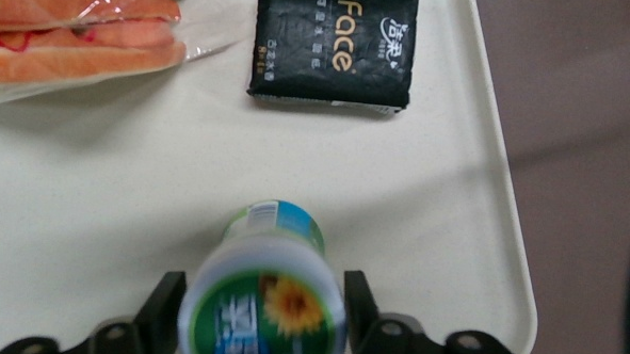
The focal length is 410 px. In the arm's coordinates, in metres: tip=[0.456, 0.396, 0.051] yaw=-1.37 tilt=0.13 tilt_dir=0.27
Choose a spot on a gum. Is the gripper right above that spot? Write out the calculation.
Gum: at (261, 323)
Going straight down, the gripper lands at: (267, 285)
Offset right in the picture ≈ 0.001 m
Offset up in the picture ≈ -0.002 m
Picture right, in the arm's axes = (cos(yaw), sin(yaw)) = (cos(-1.37), sin(-1.37)) = (0.199, -0.980)
Picture up, in the arm's axes = (-sin(yaw), cos(yaw)) = (0.980, 0.199)
Move = offset right × picture right + offset up × picture up = 0.001 × (0.199, -0.980) + (-0.002) × (0.980, 0.199) = (-0.002, -0.001) m
New position = tip + move = (0.456, 0.396) + (-0.002, -0.001) = (0.454, 0.395) m
Distance to move = √((-0.002)² + (-0.001)²) = 0.002 m
Lined up (within 0.02 m)? 0.002 < 0.02, so yes
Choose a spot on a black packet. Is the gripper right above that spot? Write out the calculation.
Black packet: at (332, 46)
Going straight down, the gripper lands at: (267, 285)
Offset right in the picture ≈ 0.029 m
Offset up in the picture ≈ 0.095 m
Picture right, in the arm's axes = (cos(yaw), sin(yaw)) = (cos(-1.37), sin(-1.37)) = (0.199, -0.980)
Picture up, in the arm's axes = (-sin(yaw), cos(yaw)) = (0.980, 0.199)
Move = offset right × picture right + offset up × picture up = 0.029 × (0.199, -0.980) + 0.095 × (0.980, 0.199) = (0.099, -0.010) m
New position = tip + move = (0.456, 0.396) + (0.099, -0.010) = (0.555, 0.386) m
Distance to move = √(0.099² + (-0.010)²) = 0.100 m
Lined up (within 0.02 m)? 0.100 ≥ 0.02, so no
